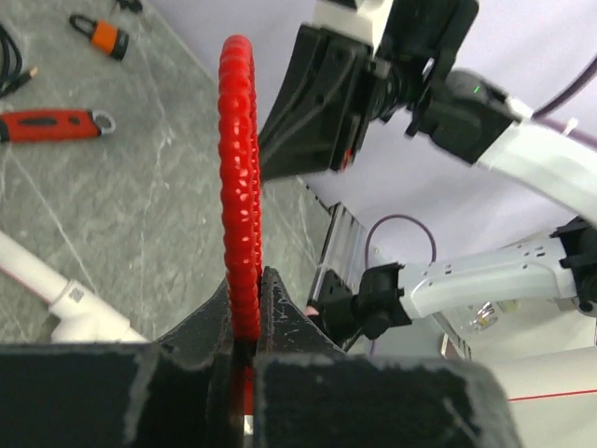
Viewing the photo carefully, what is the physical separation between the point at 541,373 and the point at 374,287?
0.326m

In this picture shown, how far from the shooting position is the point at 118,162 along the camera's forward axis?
469 mm

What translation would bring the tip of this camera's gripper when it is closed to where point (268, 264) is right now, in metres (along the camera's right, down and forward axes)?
(-0.032, 0.043, 0.459)

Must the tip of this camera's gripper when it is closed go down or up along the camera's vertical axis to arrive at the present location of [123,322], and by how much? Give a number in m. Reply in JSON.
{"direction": "down", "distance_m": 0.073}

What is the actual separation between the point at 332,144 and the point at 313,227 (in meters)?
0.441

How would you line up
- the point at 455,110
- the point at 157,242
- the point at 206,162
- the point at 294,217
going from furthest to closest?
the point at 294,217
the point at 206,162
the point at 157,242
the point at 455,110

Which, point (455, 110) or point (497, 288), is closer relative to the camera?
point (455, 110)

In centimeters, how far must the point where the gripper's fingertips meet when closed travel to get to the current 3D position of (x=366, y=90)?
19.9

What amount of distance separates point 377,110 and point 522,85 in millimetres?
459

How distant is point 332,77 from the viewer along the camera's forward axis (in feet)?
0.912

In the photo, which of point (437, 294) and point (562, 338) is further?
point (562, 338)

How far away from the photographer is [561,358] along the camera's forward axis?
248 mm

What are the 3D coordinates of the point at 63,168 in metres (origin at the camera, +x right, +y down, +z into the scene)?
(-0.250, -0.059, 0.413)

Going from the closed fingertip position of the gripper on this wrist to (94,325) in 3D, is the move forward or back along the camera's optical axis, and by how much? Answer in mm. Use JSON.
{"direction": "forward", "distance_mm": 195}

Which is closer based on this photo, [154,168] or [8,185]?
[8,185]

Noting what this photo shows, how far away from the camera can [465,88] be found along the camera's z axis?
0.353 m

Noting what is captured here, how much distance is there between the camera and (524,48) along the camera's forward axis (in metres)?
0.618

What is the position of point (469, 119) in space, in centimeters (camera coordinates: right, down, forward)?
(14.4, -8.8, 34.9)

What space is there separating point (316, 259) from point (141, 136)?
354 millimetres

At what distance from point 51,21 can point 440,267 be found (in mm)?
583

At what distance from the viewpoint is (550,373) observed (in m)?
0.246

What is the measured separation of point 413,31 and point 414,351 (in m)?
0.690

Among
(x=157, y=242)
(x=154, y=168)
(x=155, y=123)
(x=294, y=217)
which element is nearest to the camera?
(x=157, y=242)

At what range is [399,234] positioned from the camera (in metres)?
0.880

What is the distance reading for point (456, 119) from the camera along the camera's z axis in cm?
34.9

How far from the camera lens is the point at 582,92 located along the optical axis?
638mm

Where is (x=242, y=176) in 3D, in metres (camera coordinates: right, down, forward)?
(-0.012, -0.009, 0.081)
